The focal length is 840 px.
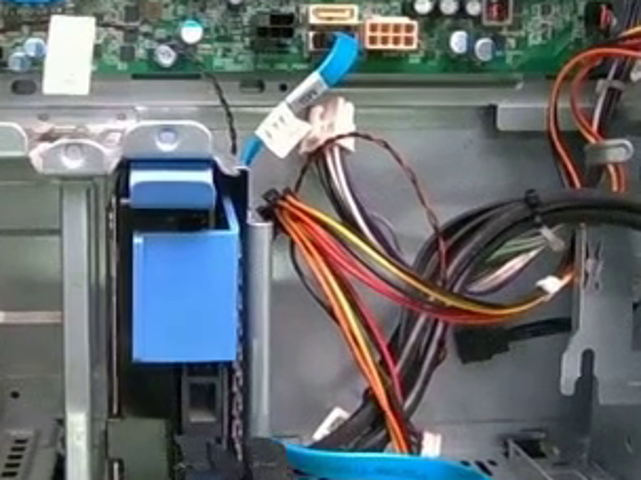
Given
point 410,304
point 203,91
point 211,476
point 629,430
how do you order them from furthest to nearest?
point 629,430 → point 203,91 → point 410,304 → point 211,476

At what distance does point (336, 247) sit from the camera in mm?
258

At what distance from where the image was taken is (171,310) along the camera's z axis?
16.3 cm

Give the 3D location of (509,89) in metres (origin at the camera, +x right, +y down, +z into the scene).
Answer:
(0.070, -0.058, 0.326)

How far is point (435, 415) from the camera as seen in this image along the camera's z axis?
351 mm

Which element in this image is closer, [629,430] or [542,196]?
[542,196]

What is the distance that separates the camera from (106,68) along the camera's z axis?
28.5 centimetres

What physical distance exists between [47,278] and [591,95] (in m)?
0.215

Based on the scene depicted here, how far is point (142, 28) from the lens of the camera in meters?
0.284

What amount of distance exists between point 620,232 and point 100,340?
0.188 meters

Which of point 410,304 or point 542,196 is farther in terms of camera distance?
point 542,196

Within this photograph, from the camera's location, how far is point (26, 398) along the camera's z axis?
1.029 ft

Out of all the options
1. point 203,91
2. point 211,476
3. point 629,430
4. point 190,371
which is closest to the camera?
point 211,476

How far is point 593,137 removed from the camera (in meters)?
0.307

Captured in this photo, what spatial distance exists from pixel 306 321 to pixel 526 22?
0.453 feet

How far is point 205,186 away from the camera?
0.155 meters

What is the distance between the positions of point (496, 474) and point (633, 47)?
163mm

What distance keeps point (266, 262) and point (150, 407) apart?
3.8 centimetres

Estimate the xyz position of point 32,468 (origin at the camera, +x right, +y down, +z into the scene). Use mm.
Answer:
(-96, 76, 275)

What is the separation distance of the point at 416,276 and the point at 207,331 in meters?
0.103

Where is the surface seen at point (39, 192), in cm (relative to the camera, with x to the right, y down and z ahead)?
(-10.5, -1.7, 30.1)

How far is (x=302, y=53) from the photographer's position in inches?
11.74

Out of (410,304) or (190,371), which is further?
(410,304)
